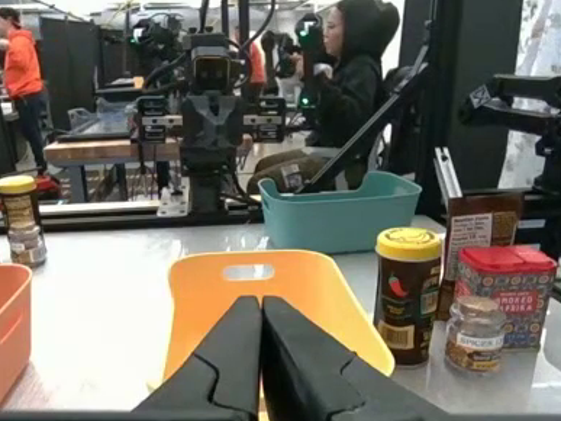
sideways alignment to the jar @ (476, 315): right by 0.186 meters
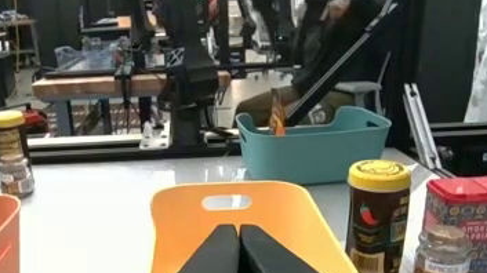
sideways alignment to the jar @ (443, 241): right by 0.186 meters
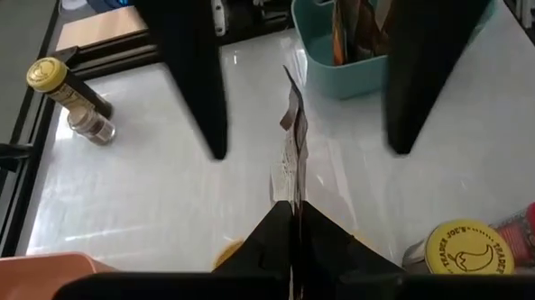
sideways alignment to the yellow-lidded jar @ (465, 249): right by 0.123 meters
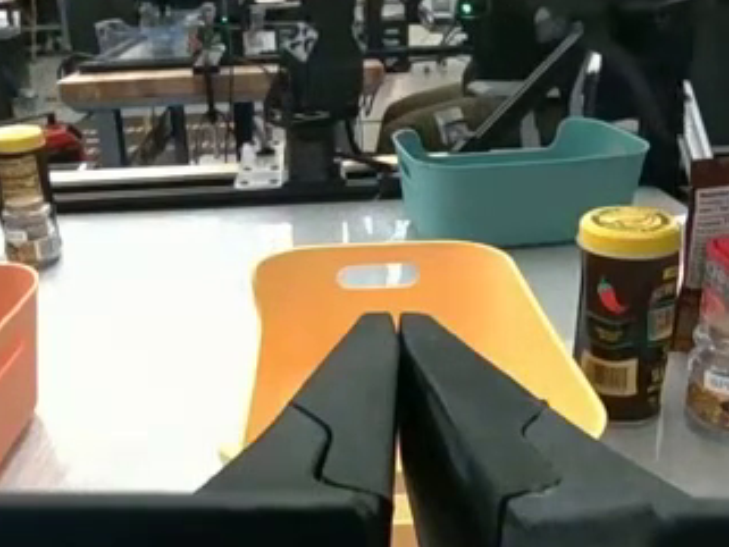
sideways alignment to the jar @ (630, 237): right by 0.133 meters
